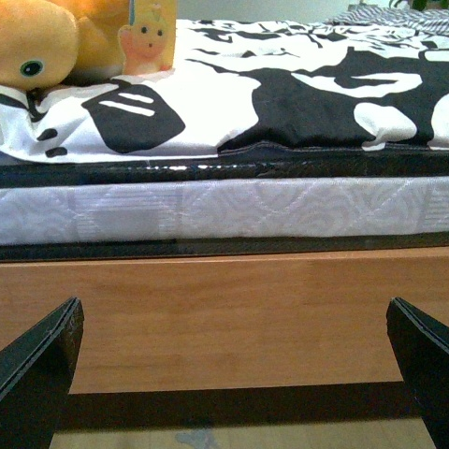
<question>What's the lateral misalignment of the orange-yellow plush animal seen at (21, 44) relative to the jaws? Report lengths in m.</question>
<answer>0.145 metres left.</answer>
<question>how much up/down does the arm need to go, in the gripper frame, to face the orange-yellow plush animal seen at (21, 44) straight on
Report lengths in m.</question>
<answer>0.051 metres up.</answer>
<question>How far forward until the jaws are level with the orange-yellow plush animal seen at (21, 44)? Report lengths in m.</question>
<answer>0.235 metres.</answer>
